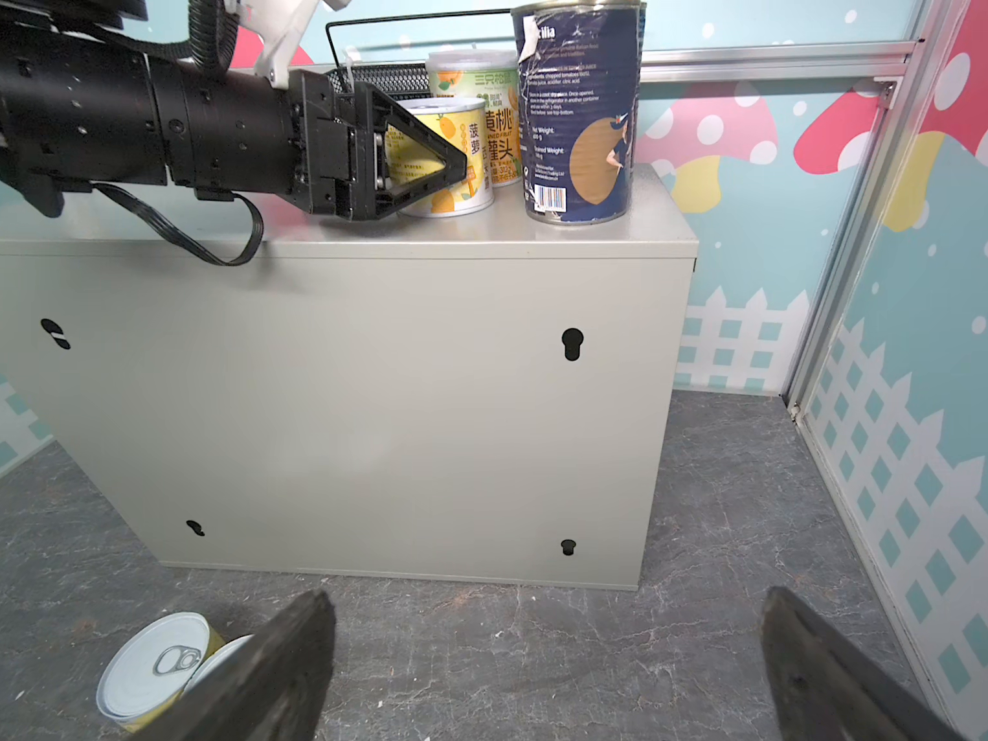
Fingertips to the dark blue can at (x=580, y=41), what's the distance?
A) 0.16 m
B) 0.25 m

B

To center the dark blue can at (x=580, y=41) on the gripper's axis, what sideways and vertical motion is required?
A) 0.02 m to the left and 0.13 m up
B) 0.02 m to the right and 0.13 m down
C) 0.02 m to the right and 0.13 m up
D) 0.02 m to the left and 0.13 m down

C

